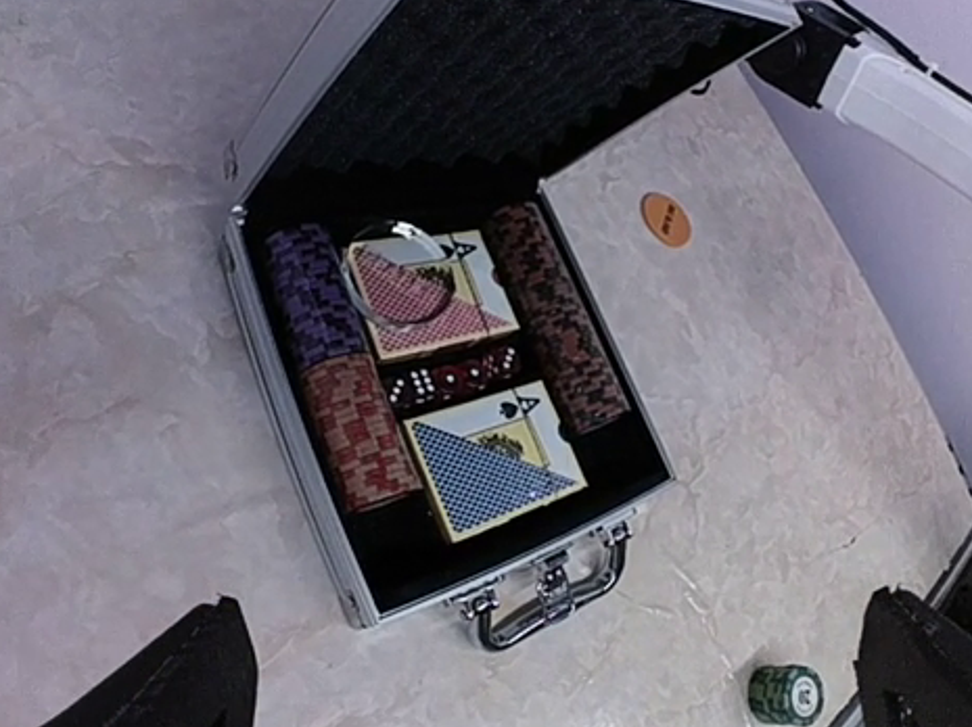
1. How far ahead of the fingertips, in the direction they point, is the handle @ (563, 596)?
7.6 inches.
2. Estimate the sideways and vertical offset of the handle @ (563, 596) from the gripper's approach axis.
Right 0.4 inches; down 8.6 inches.
